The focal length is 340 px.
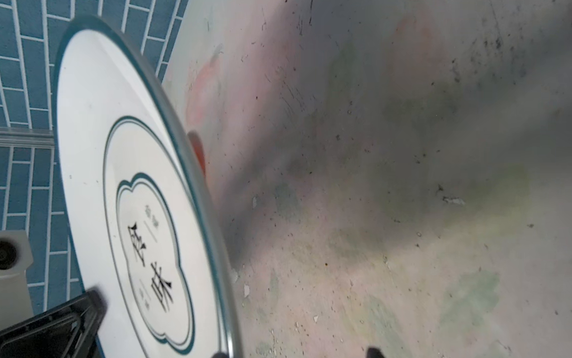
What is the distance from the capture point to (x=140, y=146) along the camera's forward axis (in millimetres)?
128

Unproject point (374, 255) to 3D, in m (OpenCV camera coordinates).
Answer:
(0.059, 0.047, 0.224)

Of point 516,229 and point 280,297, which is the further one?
point 280,297

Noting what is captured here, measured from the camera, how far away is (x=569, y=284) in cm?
13.6

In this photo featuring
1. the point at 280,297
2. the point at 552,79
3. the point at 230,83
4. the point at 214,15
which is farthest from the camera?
the point at 214,15

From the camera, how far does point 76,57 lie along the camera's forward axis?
0.147 meters

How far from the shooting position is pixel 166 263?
0.431ft

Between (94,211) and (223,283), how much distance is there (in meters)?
0.136

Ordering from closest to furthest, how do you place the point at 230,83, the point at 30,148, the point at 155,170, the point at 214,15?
1. the point at 155,170
2. the point at 230,83
3. the point at 214,15
4. the point at 30,148

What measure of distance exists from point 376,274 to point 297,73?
0.570 ft

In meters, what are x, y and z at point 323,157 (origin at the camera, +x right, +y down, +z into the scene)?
(0.031, -0.016, 0.270)

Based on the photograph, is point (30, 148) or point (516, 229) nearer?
point (516, 229)

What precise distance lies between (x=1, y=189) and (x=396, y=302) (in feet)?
3.057

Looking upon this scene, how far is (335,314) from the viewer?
256 millimetres

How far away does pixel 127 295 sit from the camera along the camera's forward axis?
6.91 inches

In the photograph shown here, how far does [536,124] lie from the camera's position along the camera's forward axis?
0.479 ft

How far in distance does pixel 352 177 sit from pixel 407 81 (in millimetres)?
72

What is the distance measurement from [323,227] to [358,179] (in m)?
0.052

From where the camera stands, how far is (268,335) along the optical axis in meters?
0.340

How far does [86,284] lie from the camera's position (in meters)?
0.206

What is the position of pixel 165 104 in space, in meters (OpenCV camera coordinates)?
(-0.031, -0.018, 0.086)

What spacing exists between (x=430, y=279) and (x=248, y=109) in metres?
0.262

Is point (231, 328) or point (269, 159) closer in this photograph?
point (231, 328)
